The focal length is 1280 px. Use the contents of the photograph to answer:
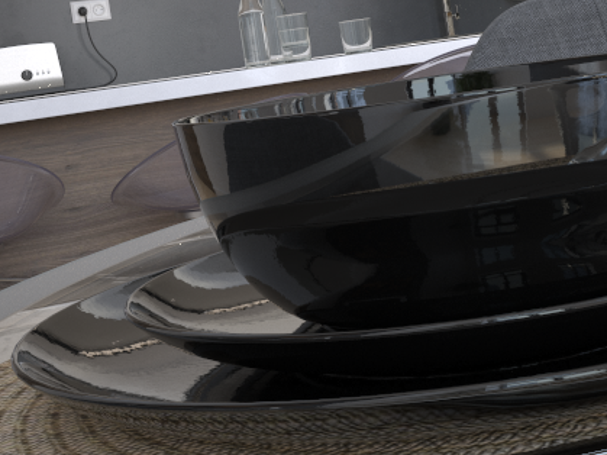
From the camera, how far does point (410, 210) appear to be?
0.29 metres

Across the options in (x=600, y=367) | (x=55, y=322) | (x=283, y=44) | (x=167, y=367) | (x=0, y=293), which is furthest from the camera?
(x=283, y=44)

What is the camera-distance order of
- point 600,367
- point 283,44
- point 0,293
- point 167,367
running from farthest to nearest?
point 283,44 → point 0,293 → point 167,367 → point 600,367

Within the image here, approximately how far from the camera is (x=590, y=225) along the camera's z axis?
298mm

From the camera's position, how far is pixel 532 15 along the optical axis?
53.9 inches

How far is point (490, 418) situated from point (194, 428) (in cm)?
6

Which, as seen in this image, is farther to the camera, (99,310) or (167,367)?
(99,310)

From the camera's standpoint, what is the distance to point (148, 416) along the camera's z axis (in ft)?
0.91

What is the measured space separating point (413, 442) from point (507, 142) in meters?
0.07

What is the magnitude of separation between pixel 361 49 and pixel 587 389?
2847 millimetres

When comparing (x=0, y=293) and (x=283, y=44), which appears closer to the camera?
(x=0, y=293)

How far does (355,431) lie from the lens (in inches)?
10.1

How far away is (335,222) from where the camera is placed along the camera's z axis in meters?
0.30

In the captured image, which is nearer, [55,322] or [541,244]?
[541,244]

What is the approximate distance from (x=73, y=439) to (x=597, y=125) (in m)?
0.15

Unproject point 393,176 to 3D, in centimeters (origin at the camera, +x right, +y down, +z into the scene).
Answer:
(2, -1, 29)

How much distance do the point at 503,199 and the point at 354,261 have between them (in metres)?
0.04

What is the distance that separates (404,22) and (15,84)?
5.35ft

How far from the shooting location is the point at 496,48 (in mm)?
1339

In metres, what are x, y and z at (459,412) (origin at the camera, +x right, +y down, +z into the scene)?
(0.03, 0.04, 0.25)

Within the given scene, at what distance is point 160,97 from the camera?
2790mm

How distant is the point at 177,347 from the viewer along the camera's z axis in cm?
32

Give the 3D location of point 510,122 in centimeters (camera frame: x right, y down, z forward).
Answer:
(5, -2, 28)
